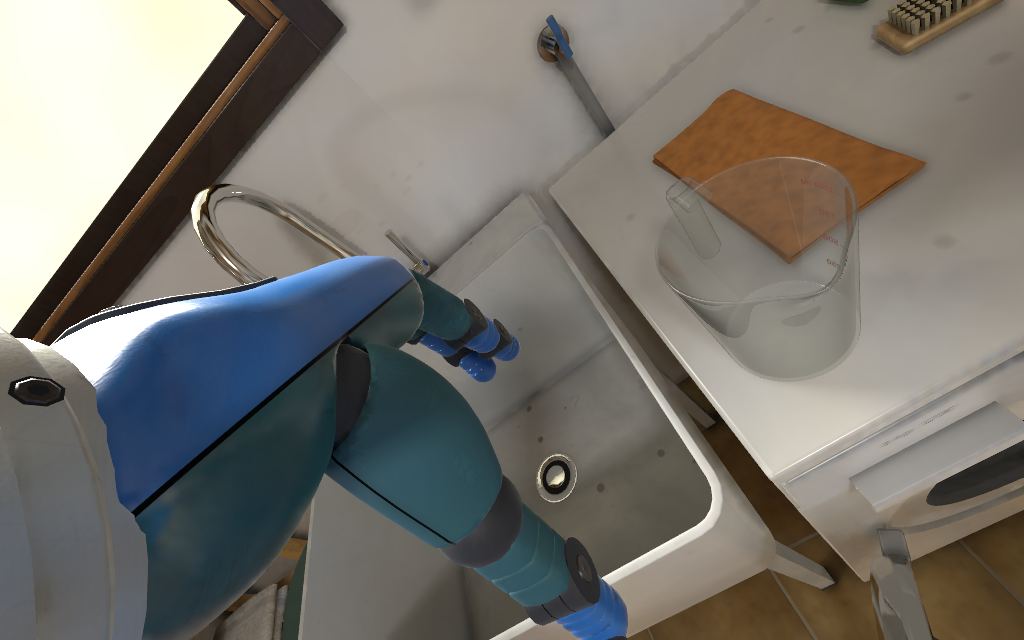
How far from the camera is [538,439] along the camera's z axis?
0.856 metres

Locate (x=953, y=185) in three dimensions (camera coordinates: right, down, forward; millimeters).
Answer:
(362, -110, 349)

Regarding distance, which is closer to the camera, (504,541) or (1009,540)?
(504,541)

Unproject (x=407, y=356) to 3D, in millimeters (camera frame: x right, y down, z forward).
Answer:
(-22, 8, 91)

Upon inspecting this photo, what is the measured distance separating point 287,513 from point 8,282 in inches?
40.67

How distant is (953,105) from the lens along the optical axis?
380mm

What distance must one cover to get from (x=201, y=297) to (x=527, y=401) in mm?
870

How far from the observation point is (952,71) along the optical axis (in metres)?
0.396

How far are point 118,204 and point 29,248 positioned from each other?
17.4 cm

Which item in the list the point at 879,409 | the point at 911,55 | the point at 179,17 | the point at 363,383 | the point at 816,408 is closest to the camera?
the point at 363,383

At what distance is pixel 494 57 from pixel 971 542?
3.992 feet

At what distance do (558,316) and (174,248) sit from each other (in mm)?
651

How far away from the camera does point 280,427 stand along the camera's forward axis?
0.202 feet

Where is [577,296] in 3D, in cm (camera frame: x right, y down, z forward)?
(12.0, -4.3, 78.3)

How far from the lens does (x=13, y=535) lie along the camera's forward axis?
3.4cm

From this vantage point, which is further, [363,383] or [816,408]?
[816,408]

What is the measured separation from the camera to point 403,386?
0.275 feet

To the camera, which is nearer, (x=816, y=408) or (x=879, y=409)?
(x=879, y=409)

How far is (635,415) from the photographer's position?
75.2 cm

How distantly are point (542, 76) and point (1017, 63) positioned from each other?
0.512m

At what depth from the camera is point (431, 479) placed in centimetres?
8.5

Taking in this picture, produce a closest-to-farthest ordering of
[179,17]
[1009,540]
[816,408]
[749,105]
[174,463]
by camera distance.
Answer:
[174,463] < [816,408] < [749,105] < [179,17] < [1009,540]

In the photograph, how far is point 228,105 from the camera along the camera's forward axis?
1.887 feet
